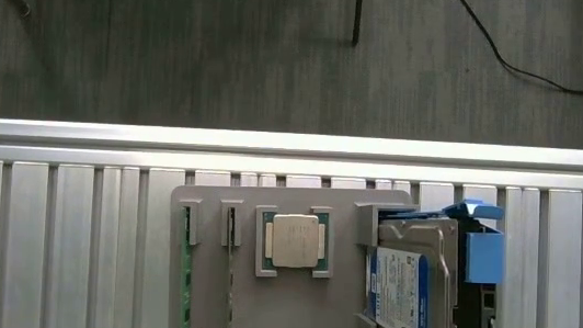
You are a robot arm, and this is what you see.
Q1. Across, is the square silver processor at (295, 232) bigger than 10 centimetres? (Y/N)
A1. N.

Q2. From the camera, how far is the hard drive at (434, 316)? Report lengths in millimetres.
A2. 245

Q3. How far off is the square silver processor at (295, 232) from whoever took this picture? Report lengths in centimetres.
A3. 35.7

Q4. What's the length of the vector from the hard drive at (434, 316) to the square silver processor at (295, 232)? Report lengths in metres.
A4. 0.137

